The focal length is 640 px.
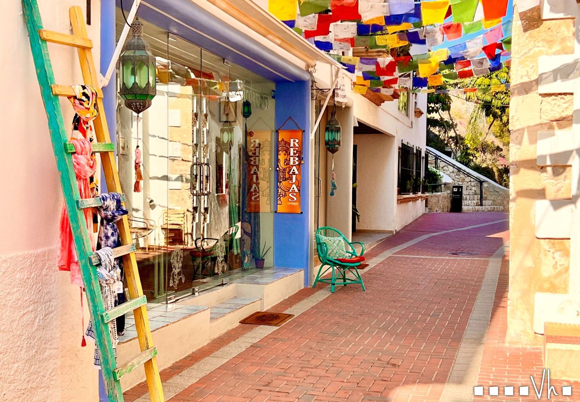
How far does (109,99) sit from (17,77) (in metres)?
0.97

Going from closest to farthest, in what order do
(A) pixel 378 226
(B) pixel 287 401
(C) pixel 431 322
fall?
(B) pixel 287 401 < (C) pixel 431 322 < (A) pixel 378 226

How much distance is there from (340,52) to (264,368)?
690cm

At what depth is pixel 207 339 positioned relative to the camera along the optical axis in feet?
19.8

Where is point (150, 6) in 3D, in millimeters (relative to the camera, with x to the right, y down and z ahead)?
(-1106, -1540, 5031)

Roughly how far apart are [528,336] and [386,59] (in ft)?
17.1

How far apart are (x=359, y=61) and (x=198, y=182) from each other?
12.5 ft

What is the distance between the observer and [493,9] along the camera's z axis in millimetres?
6344

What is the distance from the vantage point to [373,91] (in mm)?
13594

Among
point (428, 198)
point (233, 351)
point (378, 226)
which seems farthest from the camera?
point (428, 198)

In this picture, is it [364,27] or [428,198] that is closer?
[364,27]

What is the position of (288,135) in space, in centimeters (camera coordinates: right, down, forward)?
(-2, -92, 896)

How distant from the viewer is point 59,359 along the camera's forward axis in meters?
3.61

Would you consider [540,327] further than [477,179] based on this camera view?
No

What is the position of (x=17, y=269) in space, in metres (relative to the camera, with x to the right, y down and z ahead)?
(-1.40, 0.35, 3.26)

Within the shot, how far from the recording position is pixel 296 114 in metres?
8.95

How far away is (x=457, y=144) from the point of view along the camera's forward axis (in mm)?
37625

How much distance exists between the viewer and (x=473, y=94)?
99.9ft

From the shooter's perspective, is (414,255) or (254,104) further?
(414,255)

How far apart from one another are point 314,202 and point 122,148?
17.9 feet

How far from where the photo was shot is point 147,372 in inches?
137

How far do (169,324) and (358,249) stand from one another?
26.2 ft

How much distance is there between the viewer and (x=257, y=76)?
8.62 m
